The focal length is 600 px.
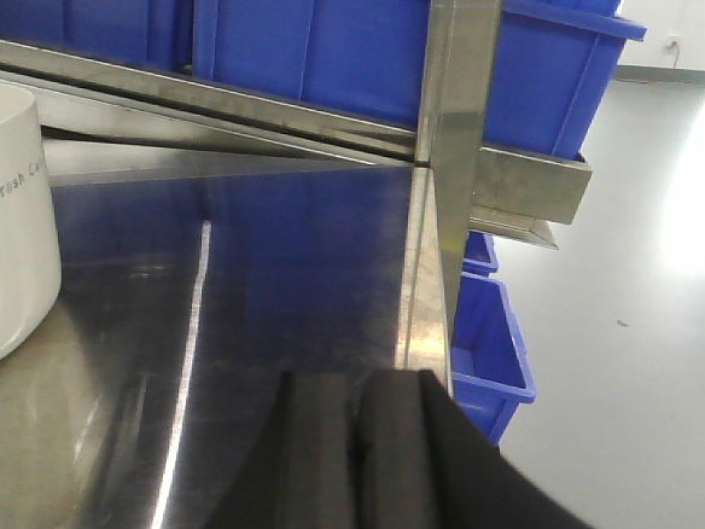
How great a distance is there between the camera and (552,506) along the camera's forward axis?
0.250 ft

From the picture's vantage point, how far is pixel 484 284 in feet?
4.387

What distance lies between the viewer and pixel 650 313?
185.4 cm

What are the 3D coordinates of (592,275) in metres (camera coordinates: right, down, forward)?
(0.818, 0.039, 2.055)

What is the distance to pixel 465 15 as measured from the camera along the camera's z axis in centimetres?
51.7

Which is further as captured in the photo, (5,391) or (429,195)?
(429,195)

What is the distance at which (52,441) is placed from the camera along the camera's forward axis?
0.264m

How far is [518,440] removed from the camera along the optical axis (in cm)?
134.2

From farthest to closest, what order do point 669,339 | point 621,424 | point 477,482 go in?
point 669,339 → point 621,424 → point 477,482

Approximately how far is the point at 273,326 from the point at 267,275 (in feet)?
0.185

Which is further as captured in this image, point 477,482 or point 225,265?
point 225,265

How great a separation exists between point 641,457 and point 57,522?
133.8cm

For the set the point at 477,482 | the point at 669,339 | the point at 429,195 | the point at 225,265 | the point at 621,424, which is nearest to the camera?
the point at 477,482

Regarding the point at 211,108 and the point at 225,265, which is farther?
the point at 211,108

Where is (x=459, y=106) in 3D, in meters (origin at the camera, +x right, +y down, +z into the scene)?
(0.099, -0.146, 0.554)

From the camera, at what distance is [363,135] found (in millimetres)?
610

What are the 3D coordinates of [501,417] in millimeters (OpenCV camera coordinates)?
(247, 253, 1001)

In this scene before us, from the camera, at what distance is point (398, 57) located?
0.604m

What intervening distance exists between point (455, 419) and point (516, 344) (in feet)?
3.676

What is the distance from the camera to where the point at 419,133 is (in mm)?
575

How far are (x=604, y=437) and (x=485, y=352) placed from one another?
13.43 inches

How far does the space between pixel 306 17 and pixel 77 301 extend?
1.254 feet

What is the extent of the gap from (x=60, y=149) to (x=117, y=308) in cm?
31.9
